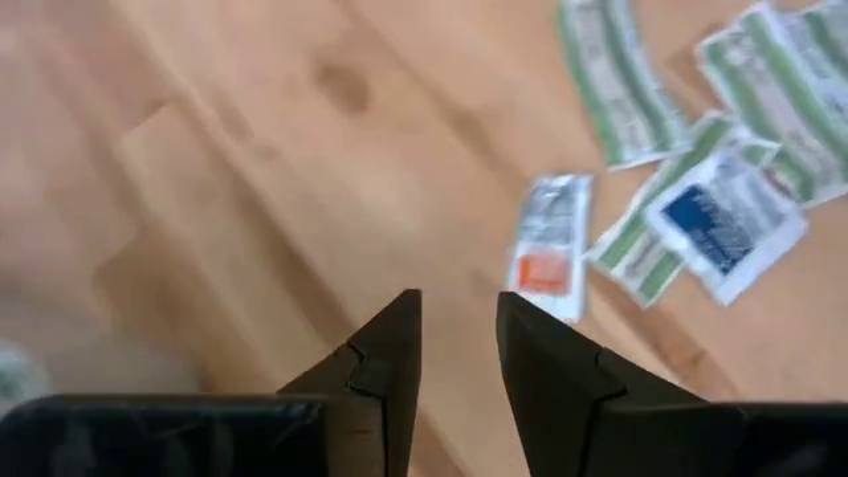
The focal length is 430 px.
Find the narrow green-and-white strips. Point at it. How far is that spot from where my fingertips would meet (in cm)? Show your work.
Where the fingertips would meet: pixel (467, 317), depth ≈ 11.0 cm
Narrow green-and-white strips: pixel (612, 73), depth ≈ 19.7 cm
Forward = object depth - fingertip depth = 19.7 - 11.0 = 8.7 cm
Right of the fingertips ≈ 7.5 cm
Down from the fingertips ≈ -9.7 cm
Distance = √(forward² + right² + down²) = √(8.7² + 7.5² + (-9.7)²) = 15.0 cm
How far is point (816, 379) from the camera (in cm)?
16.6
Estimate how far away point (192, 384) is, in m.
0.188
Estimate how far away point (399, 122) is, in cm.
20.4
